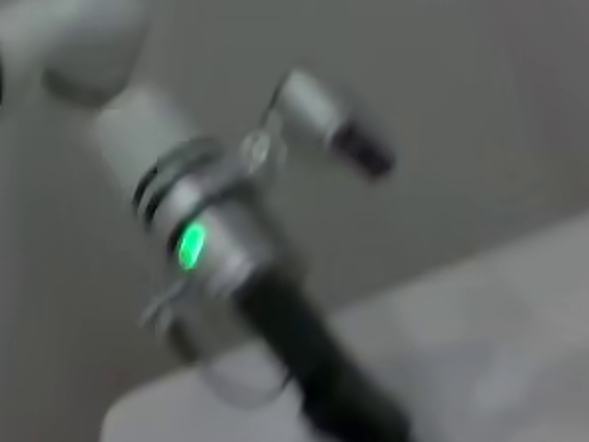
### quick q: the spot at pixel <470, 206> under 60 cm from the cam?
No.

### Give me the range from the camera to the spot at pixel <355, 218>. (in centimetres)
About 132.9 cm.

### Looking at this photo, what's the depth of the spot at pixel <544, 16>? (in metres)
About 1.167 m.

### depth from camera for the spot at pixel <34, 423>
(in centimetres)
About 151.6 cm.

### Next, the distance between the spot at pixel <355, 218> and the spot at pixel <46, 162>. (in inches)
About 13.6 in.

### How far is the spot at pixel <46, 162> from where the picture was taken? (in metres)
About 1.320 m.

